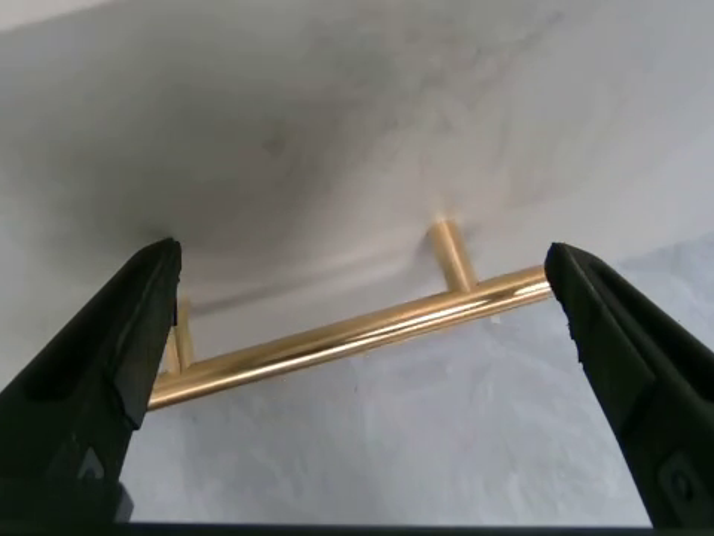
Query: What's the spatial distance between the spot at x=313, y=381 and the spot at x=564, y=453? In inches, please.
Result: 11.9in.
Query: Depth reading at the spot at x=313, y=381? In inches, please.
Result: 24.1in.
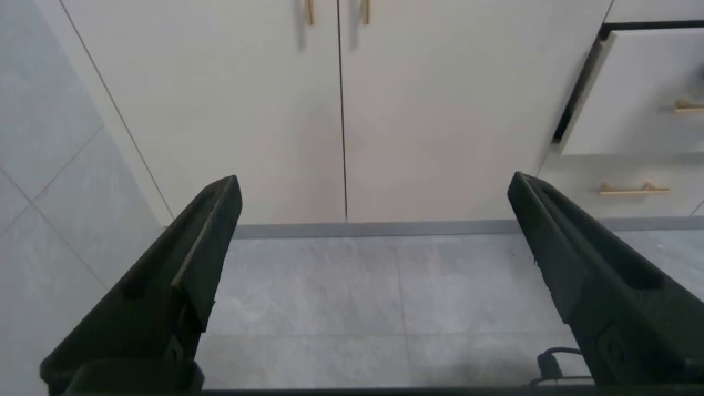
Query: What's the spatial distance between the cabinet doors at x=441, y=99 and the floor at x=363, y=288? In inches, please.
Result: 18.8in.
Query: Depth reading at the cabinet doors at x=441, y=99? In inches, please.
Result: 24.9in.
